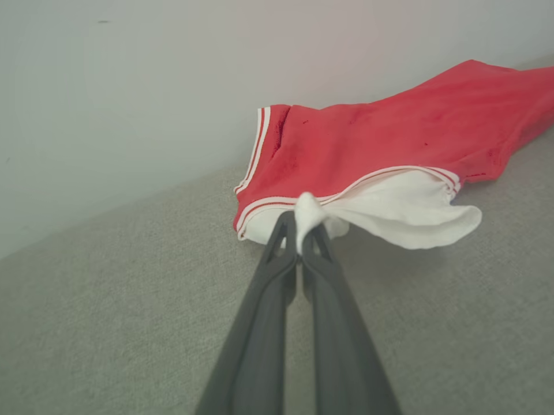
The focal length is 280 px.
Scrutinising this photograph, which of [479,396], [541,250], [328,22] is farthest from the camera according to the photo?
[328,22]

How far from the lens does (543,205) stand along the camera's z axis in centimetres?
17.9

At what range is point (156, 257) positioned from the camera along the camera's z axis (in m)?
0.250

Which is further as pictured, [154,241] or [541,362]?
[154,241]

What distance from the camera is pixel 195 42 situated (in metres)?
0.380

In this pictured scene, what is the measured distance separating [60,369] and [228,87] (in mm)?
371

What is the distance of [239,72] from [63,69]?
21.7cm

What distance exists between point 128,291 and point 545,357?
0.881 feet

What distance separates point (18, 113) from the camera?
37.9 cm

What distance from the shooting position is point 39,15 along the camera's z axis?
326mm

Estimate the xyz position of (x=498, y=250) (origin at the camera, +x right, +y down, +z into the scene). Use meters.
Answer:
(0.143, 0.028, 0.167)

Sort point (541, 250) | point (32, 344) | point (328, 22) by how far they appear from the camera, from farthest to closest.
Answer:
point (328, 22) → point (32, 344) → point (541, 250)

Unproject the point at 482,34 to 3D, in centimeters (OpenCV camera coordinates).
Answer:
(38.8, -32.8, 47.1)

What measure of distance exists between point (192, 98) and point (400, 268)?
374 millimetres

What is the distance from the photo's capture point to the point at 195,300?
205mm

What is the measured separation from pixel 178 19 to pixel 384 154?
1.025 ft

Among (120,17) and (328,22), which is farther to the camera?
(328,22)

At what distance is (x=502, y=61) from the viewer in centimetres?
51.6

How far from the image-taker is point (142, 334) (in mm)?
197

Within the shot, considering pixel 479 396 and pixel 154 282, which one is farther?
pixel 154 282

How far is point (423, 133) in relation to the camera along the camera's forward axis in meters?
0.275

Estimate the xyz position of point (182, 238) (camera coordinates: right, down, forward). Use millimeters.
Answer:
(-82, 27, 261)

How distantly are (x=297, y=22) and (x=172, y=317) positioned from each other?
0.404m
